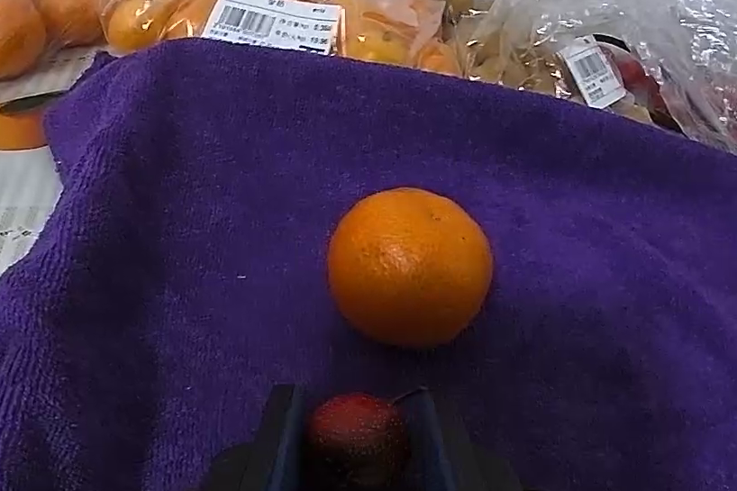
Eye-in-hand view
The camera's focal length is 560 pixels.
<question>Relative to the purple terry towel at column 623, row 361, is the small red bumpy fruit at column 358, row 439 farther from or closer to the camera? Return JSON.</question>
<answer>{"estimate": "closer"}</answer>
<question>Check this for me: is the orange at column 407, row 259 wider than 3 cm? Return JSON.</question>
<answer>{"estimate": true}</answer>
<question>which direction does the small red bumpy fruit at column 358, row 439 need to be dragged to reach the purple terry towel at column 623, row 361, right or left? Return JSON.</question>
<answer>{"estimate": "right"}</answer>
<question>For a robot that picked up the orange at column 407, row 259, which way would it carry it to reach the purple terry towel at column 623, row 361, left or right in the frame? Return JSON.</question>
<answer>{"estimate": "right"}</answer>
